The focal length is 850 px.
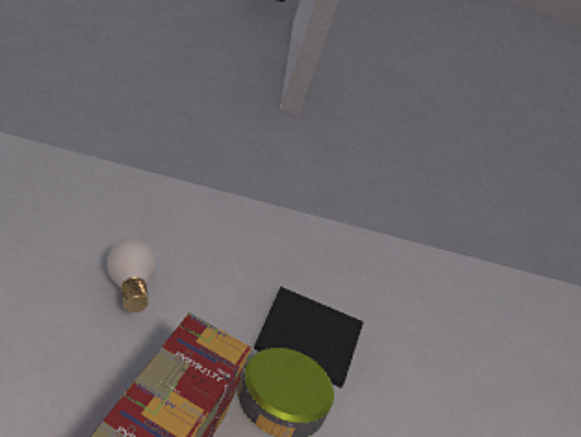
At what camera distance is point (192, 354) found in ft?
2.373

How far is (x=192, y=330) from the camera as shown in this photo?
2.439ft

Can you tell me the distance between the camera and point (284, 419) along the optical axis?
792 millimetres

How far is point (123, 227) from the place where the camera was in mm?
963

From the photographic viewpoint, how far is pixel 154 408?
0.671m

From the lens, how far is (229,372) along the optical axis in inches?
28.38

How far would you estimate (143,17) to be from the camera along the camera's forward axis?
2.656 metres

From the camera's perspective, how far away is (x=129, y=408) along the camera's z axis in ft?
2.177
